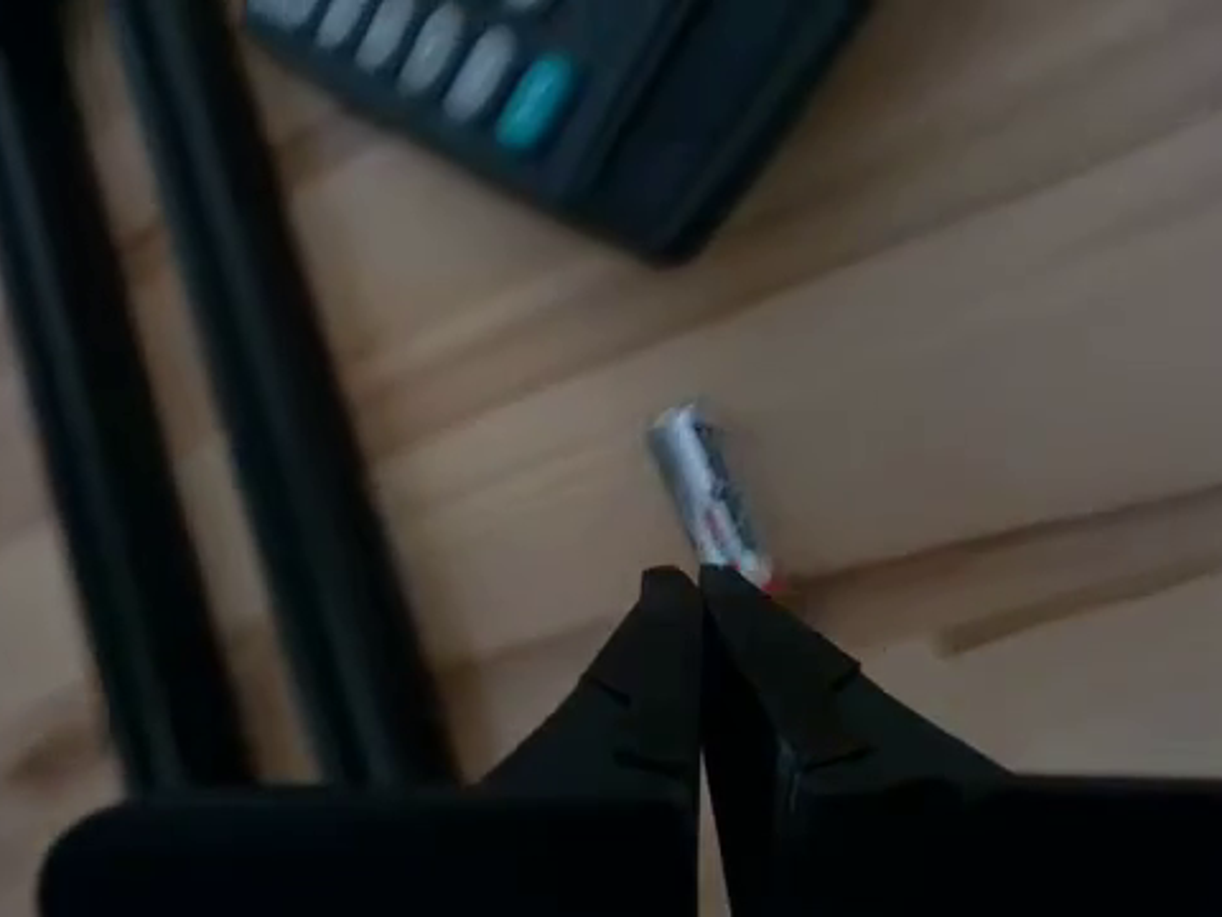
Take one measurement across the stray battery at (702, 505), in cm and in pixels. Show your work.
Physical span ≈ 1.2 cm
Edge pixels: (678, 516), (739, 491)
Span in the image = √((739 − 678)² + (516 − 491)²) = 66 px
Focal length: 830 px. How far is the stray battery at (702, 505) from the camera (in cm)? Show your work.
Depth = focal length × physical span / span in the image = 830 × 1.2 / 66 = 15.1 cm
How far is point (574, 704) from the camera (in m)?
0.070
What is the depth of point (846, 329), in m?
0.152
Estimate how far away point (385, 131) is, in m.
0.187
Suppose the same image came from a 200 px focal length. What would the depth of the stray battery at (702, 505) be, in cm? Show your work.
Depth = focal length × physical span / span in the image = 200 × 1.2 / 66 = 3.6 cm
